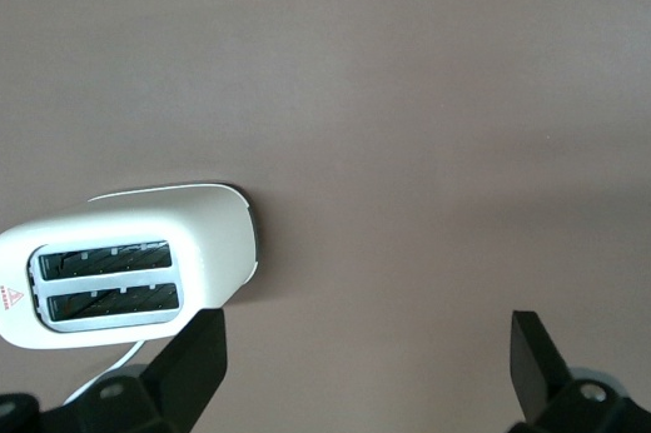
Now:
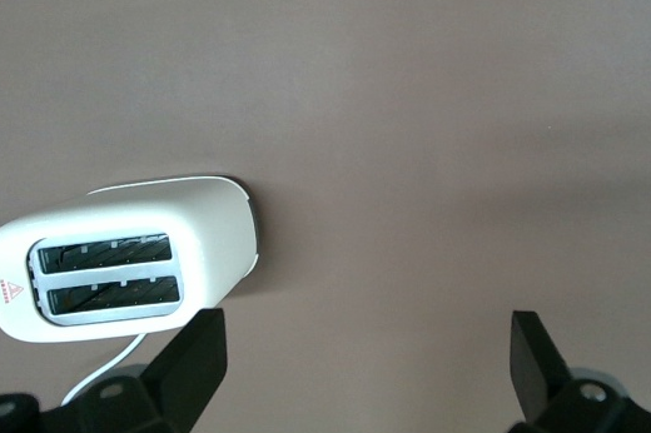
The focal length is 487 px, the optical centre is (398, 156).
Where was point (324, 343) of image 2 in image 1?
[323, 351]
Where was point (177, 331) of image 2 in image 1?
[176, 332]
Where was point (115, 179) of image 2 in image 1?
[116, 186]
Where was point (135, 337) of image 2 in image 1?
[134, 344]
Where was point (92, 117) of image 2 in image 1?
[94, 124]
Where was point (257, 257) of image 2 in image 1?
[256, 264]
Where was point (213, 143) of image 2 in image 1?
[214, 150]
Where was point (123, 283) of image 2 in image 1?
[122, 290]
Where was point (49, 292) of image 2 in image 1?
[49, 298]
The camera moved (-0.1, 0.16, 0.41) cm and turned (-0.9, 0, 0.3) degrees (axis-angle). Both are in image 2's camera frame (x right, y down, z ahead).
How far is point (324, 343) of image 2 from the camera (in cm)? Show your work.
In image 1: (323, 351)
Lens distortion: small
With the camera's turn undone = (323, 351) rotated by (0.9, 0, -0.3) degrees = (324, 343)
Disparity in x = 324 - 324 = 0 px, too small to triangulate
Estimated depth: about 62.7 cm
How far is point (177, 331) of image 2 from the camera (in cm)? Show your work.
In image 1: (176, 332)
Lens distortion: small
With the camera's turn undone = (176, 332) rotated by (0.9, 0, -0.3) degrees = (178, 325)
Disparity in y = 325 - 331 = -6 px, too small to triangulate
Estimated depth: about 62.4 cm
